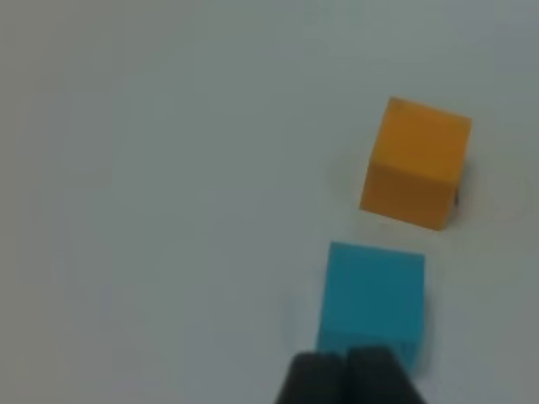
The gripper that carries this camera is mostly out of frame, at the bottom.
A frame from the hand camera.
Tool tip moves 50 cm along its heading. Still short of the orange cube at x=417, y=158 afterwards? Answer yes or no.
No
Work out how far left or right the orange cube at x=417, y=158 is from the claw. Report lengths in cm. A rough figure will do.
I'd say 5 cm right.
distance left right from fingers to the blue cube at x=374, y=298 in cm? A rough figure will do.
Roughly 3 cm right.
How far in front of the tool tip does the blue cube at x=374, y=298 sit along the tool axis, ignoring sideways offset in cm? A rough figure will do.
The blue cube at x=374, y=298: 21 cm.
